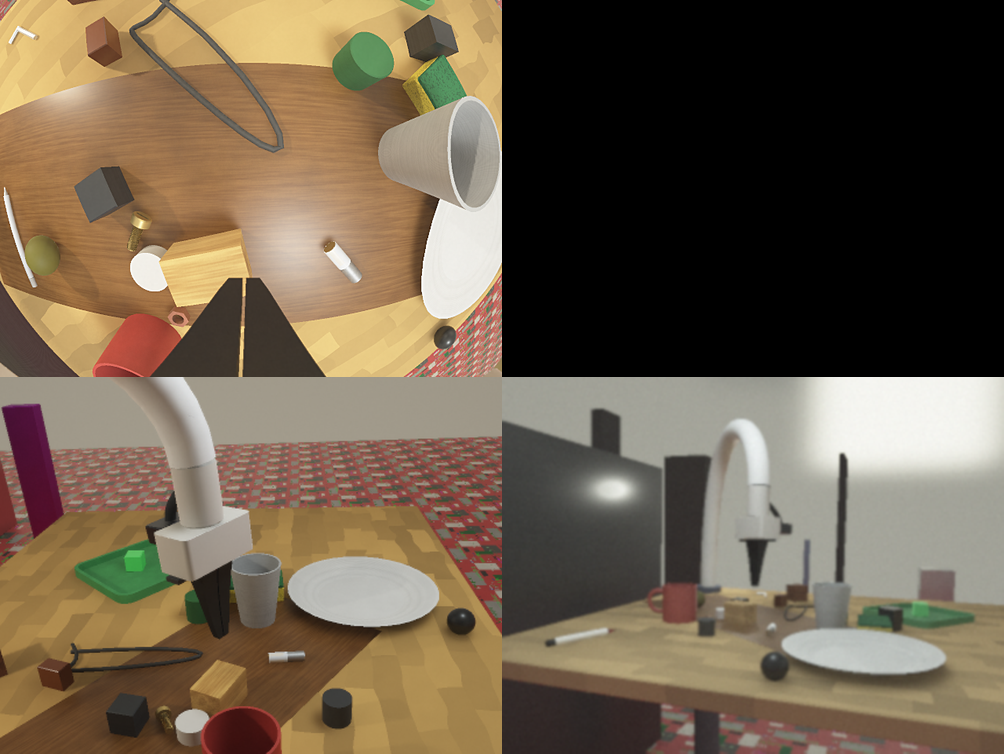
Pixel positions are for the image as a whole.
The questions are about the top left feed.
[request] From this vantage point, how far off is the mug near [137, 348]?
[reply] Around 16 cm.
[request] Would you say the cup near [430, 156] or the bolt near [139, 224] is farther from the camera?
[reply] The bolt.
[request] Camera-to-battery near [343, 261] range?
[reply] Around 19 cm.
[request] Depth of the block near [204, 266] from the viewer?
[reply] Around 16 cm.
